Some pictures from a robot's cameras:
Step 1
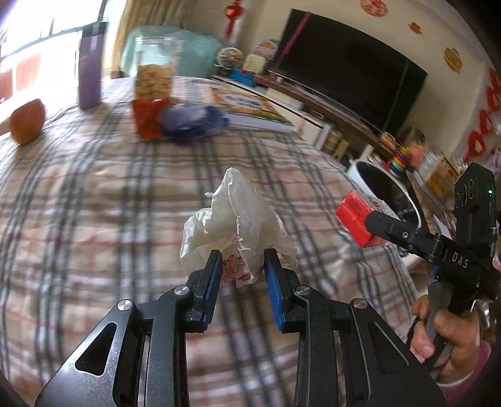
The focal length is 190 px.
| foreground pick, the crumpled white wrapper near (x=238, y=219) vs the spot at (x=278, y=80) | The crumpled white wrapper near (x=238, y=219). |
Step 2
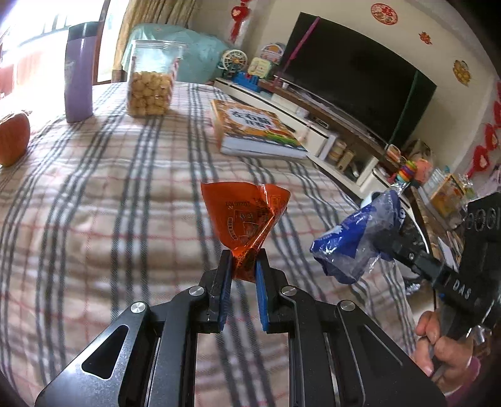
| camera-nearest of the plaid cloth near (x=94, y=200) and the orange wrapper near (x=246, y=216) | The orange wrapper. |
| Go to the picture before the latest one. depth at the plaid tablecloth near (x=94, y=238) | 128 mm. |
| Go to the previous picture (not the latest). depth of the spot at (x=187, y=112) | 219 mm. |
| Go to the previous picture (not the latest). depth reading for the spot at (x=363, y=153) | 1220 mm. |
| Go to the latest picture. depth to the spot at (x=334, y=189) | 295 mm. |
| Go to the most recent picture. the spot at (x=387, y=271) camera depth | 207 mm. |
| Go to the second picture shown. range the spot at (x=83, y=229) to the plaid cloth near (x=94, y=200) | 38 mm. |
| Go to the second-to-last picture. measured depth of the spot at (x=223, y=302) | 131 mm. |
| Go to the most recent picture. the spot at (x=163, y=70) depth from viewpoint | 254 mm. |
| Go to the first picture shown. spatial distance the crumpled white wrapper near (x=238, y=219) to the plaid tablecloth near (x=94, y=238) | 127 mm. |
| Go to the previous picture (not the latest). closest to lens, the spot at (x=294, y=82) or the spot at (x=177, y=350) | The spot at (x=177, y=350). |
